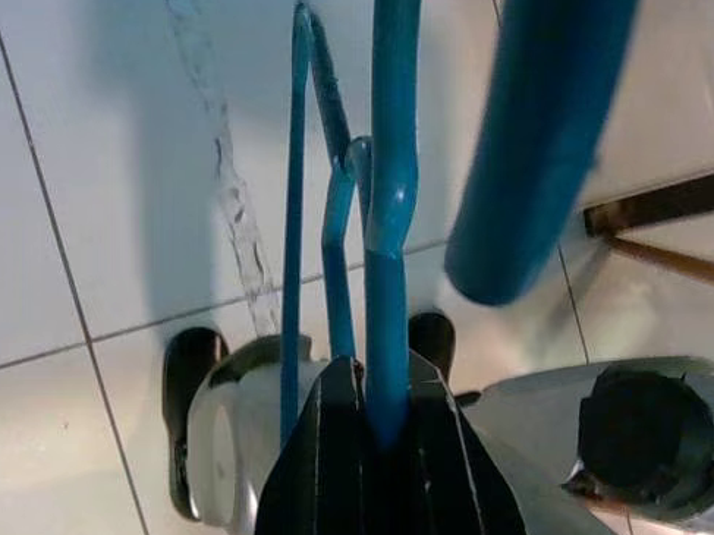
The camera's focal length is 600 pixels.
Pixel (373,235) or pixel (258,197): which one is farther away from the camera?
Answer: It's pixel (258,197).
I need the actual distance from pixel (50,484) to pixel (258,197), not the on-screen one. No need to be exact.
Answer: Somewhere around 0.36 meters.
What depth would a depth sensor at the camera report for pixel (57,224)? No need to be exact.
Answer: About 0.58 meters.
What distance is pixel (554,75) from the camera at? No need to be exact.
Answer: Roughly 0.06 meters from the viewpoint.
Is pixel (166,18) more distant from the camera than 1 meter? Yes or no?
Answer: No.
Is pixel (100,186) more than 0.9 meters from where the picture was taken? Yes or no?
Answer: No.
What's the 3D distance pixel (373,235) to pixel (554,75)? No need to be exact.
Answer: My estimate is 0.03 meters.
